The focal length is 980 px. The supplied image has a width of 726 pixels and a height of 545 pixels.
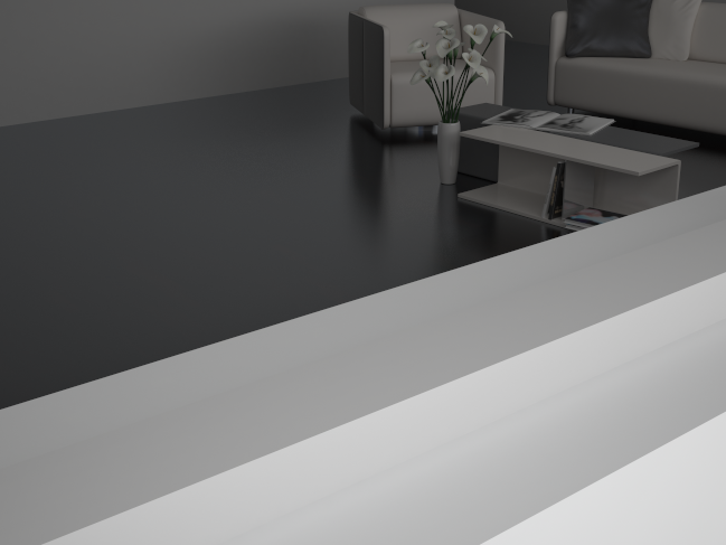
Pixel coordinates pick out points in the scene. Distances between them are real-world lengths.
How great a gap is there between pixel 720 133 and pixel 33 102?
13.9 ft

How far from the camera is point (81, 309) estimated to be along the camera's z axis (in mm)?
3424

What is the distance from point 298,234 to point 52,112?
9.82ft

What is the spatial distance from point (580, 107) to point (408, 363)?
562 centimetres

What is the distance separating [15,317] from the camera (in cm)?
336

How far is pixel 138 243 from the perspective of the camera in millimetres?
4076

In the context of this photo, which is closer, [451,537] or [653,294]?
[451,537]

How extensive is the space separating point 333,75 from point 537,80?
160 centimetres

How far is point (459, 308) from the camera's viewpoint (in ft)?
3.92

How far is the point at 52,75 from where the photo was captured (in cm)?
634

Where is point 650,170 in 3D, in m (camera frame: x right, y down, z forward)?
(1.14, -0.41, 3.93)

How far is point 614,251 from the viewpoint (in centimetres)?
138

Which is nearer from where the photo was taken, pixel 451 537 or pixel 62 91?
pixel 451 537

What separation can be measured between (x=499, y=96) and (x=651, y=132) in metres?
0.94

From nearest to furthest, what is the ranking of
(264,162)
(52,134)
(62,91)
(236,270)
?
(236,270), (264,162), (52,134), (62,91)

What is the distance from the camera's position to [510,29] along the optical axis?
9.80 metres

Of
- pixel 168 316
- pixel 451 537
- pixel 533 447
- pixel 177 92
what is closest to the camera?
pixel 451 537

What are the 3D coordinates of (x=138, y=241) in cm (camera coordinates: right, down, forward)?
(-94, -13, 410)

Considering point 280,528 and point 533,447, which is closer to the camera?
point 280,528

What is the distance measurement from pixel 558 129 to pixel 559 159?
0.15 meters

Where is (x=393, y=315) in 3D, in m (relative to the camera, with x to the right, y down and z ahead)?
(0.04, 0.05, 1.18)

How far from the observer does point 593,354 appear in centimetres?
102

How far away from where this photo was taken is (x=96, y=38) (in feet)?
21.2
